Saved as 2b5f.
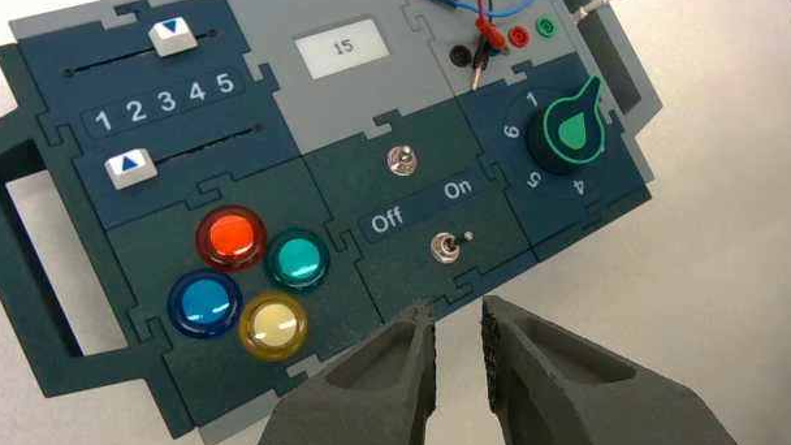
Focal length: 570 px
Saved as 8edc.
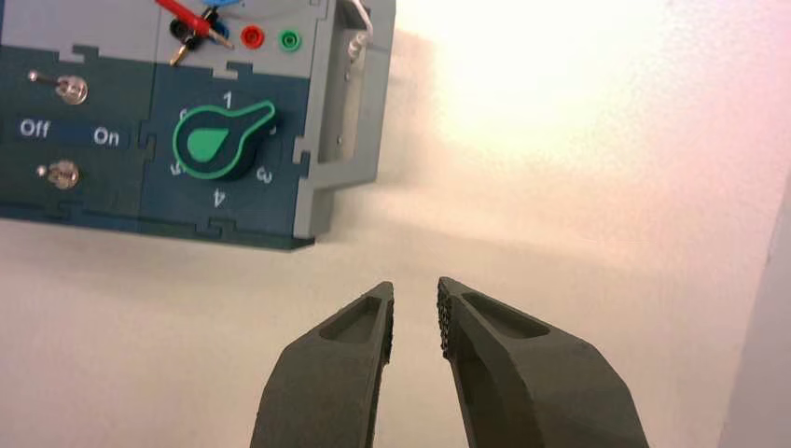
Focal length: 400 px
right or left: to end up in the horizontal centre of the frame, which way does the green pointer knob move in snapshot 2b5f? left
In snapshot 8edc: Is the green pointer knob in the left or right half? left
